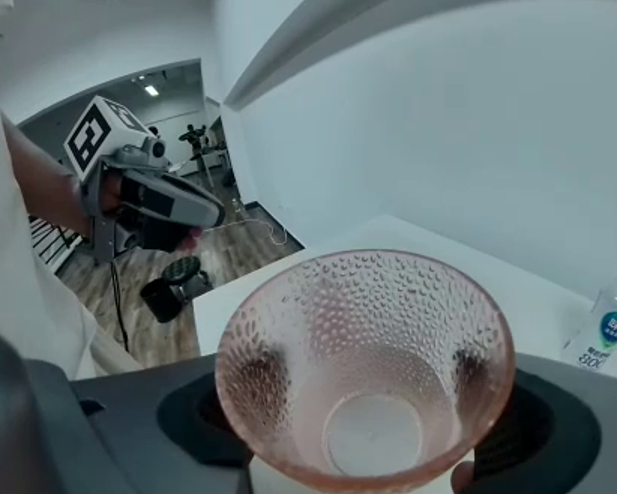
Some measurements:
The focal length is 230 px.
Along the viewing direction, how far away is the spot at (201, 119), in centimetres? Answer: 437.2 centimetres.
Along the viewing direction, how far away is the spot at (356, 69), in centimetres? Answer: 66.0 centimetres.
Along the viewing direction, how far away is the spot at (551, 307), in centimetres? Answer: 25.3 centimetres.
Along the viewing direction, how far away is the spot at (478, 344), in centimetres? Answer: 6.3 centimetres.
Along the viewing direction, how far away is the spot at (427, 301), in centimetres? Answer: 8.6 centimetres.
Along the viewing direction, how far away is the spot at (245, 210), in centimetres? Answer: 345.0 centimetres.
